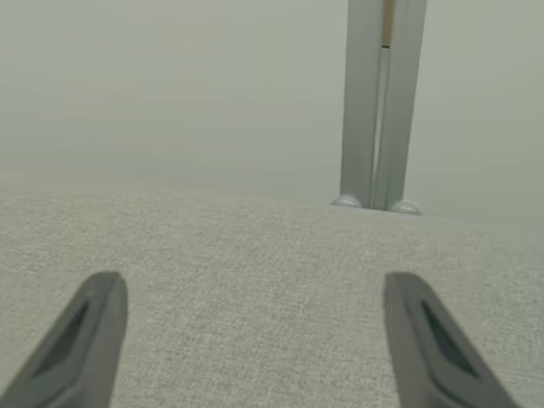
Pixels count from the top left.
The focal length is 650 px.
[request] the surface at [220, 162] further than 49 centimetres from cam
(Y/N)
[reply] Y
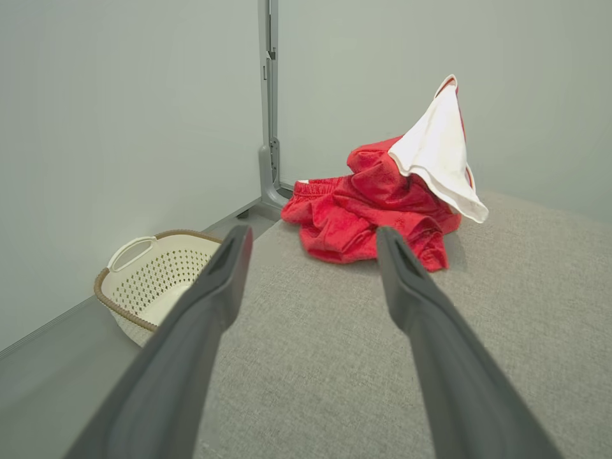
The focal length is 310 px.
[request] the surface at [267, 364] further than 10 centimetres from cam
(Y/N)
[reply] Y
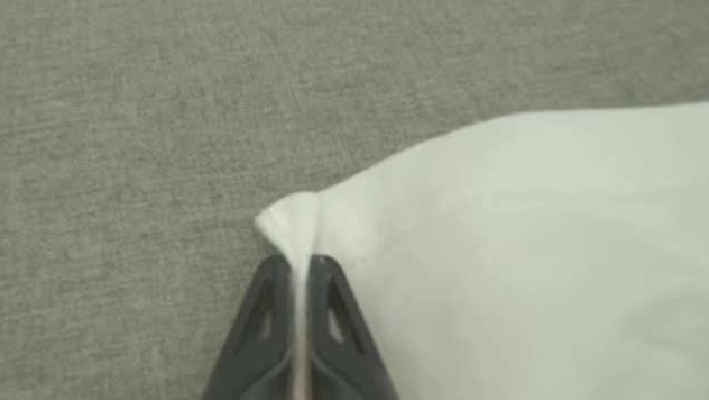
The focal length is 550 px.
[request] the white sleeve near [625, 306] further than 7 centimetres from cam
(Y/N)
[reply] Y
